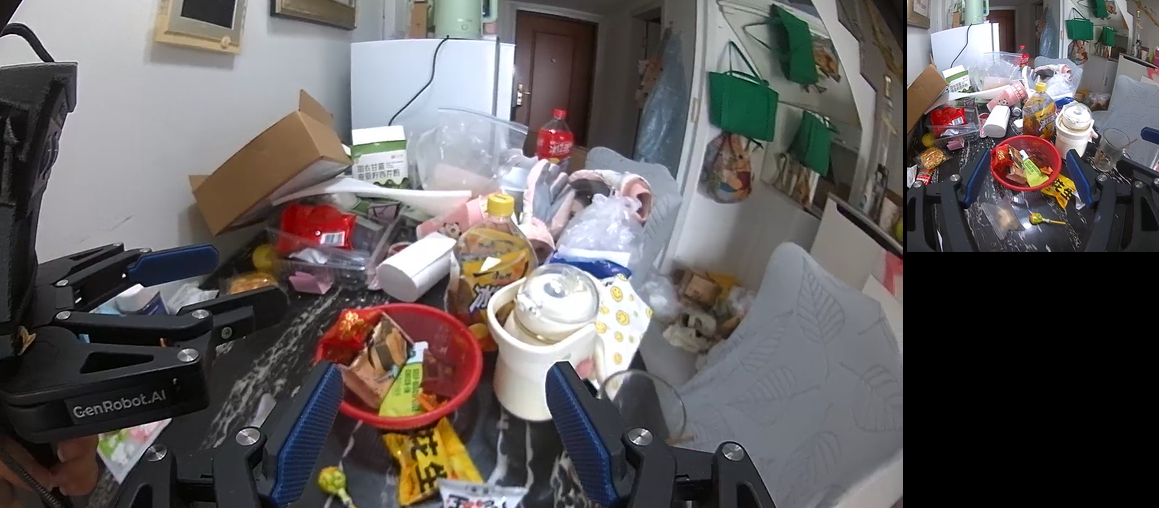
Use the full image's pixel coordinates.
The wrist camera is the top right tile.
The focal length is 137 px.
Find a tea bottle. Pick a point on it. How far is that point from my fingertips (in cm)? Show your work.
Where the fingertips would meet: at (1027, 150), depth ≈ 13.1 cm
Tea bottle: at (1039, 115), depth ≈ 37.0 cm
Forward = object depth - fingertip depth = 37.0 - 13.1 = 23.9 cm
Right of the fingertips ≈ 3.3 cm
Down from the fingertips ≈ -3.2 cm
Total distance = sqrt(forward^2 + right^2 + down^2) = sqrt(23.9^2 + 3.3^2 + (-3.2)^2) = 24.3 cm
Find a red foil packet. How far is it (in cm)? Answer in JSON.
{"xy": [1001, 157], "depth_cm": 30.0}
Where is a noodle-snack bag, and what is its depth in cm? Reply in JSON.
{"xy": [932, 158], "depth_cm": 34.4}
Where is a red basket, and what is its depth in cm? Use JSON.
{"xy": [1028, 160], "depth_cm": 37.3}
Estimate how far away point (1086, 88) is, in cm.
224.5
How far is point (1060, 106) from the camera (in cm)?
57.7
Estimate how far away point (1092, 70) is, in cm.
204.0
